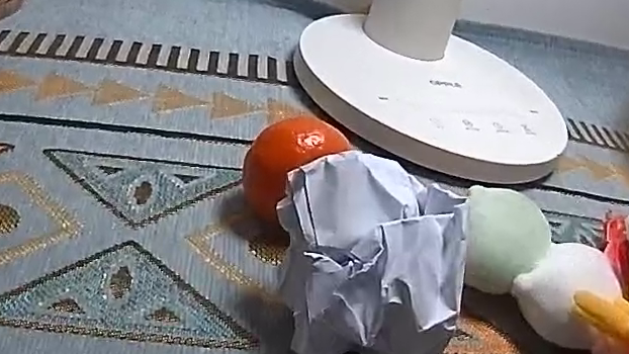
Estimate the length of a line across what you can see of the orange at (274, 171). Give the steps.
Physical span ≈ 3.8 cm
Endpoints: (247, 198), (324, 122)
Apparent span = sqrt((324 - 247)^2 + (198 - 122)^2) = 108 px
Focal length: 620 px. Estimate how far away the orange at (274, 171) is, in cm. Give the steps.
Depth = focal length * physical span / apparent span = 620 * 3.8 / 108 = 21.8 cm
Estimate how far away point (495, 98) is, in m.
0.320
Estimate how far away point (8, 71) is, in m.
0.278
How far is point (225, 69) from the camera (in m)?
0.314
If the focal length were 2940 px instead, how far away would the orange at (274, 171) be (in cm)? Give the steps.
Depth = focal length * physical span / apparent span = 2940 * 3.8 / 108 = 103.4 cm
